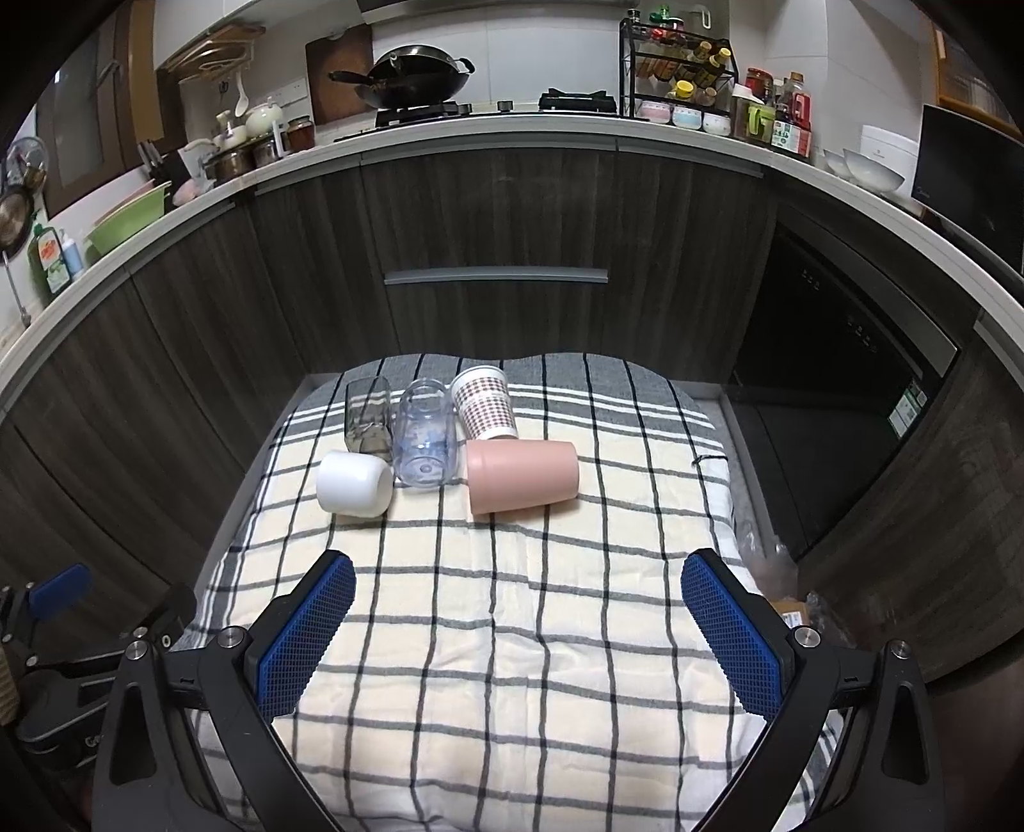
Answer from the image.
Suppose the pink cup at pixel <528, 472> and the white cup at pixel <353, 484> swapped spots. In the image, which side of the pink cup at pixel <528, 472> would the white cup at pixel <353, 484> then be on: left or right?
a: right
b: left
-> a
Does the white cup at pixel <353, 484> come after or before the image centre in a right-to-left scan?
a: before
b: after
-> b
